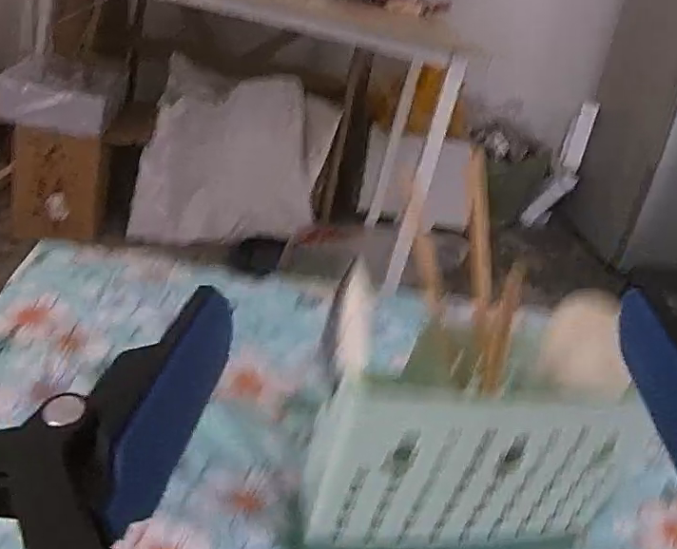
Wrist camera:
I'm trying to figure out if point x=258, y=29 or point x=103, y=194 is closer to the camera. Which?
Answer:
point x=103, y=194
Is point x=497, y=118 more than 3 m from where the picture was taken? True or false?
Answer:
false
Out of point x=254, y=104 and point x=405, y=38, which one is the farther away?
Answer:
point x=254, y=104
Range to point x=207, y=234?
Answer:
1.59 m
